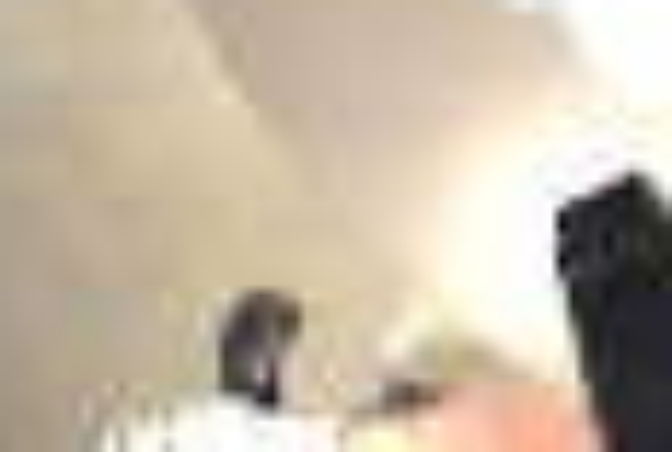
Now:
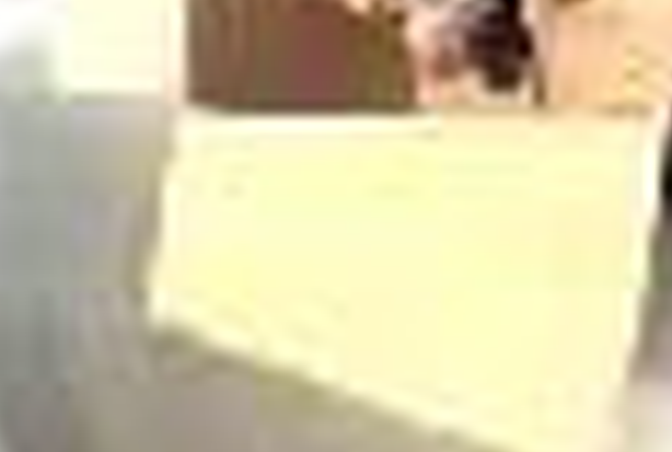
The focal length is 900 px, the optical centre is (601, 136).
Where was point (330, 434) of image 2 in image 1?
[124, 196]
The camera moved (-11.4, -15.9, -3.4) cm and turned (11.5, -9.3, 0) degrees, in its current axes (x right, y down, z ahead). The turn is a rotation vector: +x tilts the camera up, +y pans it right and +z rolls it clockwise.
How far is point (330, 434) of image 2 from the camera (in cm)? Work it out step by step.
Same point in image 1: (124, 196)
Lens distortion: too large to triangulate
Depth ≈ 180.1 cm
